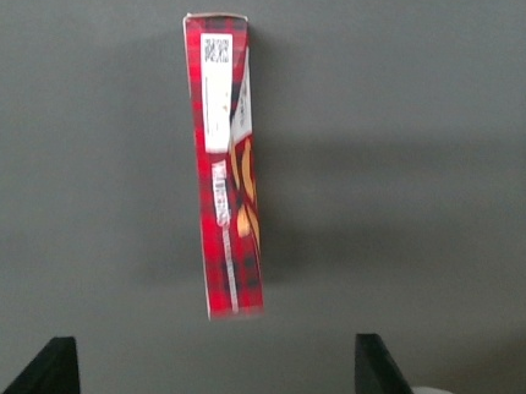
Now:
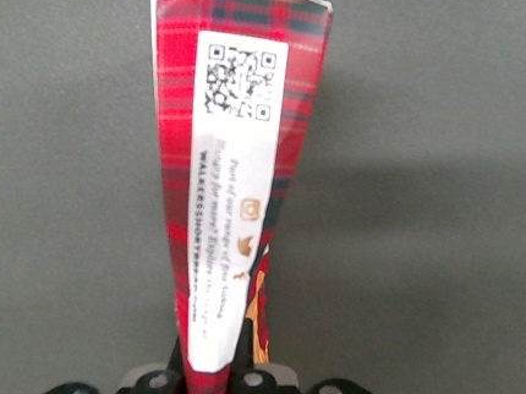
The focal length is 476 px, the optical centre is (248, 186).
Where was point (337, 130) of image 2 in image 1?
[292, 69]
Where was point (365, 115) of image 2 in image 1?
[306, 61]
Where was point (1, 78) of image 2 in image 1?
[115, 37]
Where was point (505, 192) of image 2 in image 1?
[379, 104]
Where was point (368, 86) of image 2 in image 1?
[309, 46]
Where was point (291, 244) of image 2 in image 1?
[267, 129]
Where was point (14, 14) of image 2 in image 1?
[123, 2]
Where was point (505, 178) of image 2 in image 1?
[379, 97]
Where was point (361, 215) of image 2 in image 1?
[304, 115]
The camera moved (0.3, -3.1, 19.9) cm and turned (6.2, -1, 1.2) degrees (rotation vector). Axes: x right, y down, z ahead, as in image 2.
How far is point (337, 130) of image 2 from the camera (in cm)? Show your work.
In image 1: (292, 69)
Lens distortion: small
Without the rotation = (292, 69) rotated by (-6.2, 1, -1.2) degrees = (298, 121)
Disparity in x = 298 - 337 = -39 px
Pixels from centre = 298 - 248 = 50 px
Depth = (focal length * move right - pixels from centre * move ahead) / disparity = (476 * 0.3 - 50 * 19.9) / (-39) = (142.8 - 995) / (-39) = -852.2 / (-39) = 21.9 cm
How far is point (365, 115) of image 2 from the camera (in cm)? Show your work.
In image 1: (306, 61)
Lens distortion: small
Without the rotation = (306, 61) rotated by (-6.2, 1, -1.2) degrees = (311, 113)
Disparity in x = 311 - 365 = -54 px
Pixels from centre = 311 - 248 = 63 px
Depth = (focal length * move right - pixels from centre * move ahead) / disparity = (476 * 0.3 - 63 * 19.9) / (-54) = (142.8 - 1253.7) / (-54) = -1110.9 / (-54) = 20.6 cm
